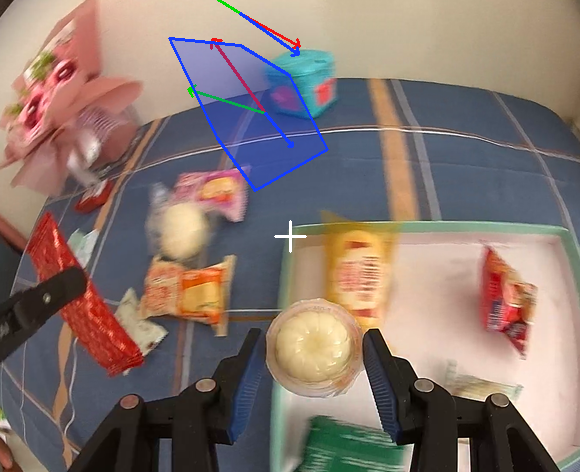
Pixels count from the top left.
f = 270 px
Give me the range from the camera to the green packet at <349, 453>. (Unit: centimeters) roughly 12.6 centimeters
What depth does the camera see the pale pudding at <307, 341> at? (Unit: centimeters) roughly 10.4 centimeters
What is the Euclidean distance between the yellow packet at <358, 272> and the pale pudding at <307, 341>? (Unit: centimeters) roughly 7.9 centimeters
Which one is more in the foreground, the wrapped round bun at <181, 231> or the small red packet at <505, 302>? the small red packet
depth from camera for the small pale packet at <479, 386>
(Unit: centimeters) roughly 13.0 centimeters
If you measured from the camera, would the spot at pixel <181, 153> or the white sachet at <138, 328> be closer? the white sachet at <138, 328>
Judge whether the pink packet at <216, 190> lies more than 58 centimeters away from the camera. no
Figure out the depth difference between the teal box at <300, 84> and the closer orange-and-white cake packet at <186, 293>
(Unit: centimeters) roughly 9.1 centimeters
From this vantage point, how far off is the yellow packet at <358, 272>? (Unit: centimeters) roughly 17.0 centimeters
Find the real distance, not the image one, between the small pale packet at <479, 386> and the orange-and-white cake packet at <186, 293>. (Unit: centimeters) roughly 24.5 centimeters
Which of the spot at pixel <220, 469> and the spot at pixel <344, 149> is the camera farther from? the spot at pixel <344, 149>
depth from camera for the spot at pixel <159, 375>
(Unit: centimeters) roughly 20.9 centimeters
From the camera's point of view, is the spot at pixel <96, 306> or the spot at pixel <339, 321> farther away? the spot at pixel <96, 306>
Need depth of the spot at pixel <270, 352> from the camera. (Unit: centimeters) roughly 11.3 centimeters
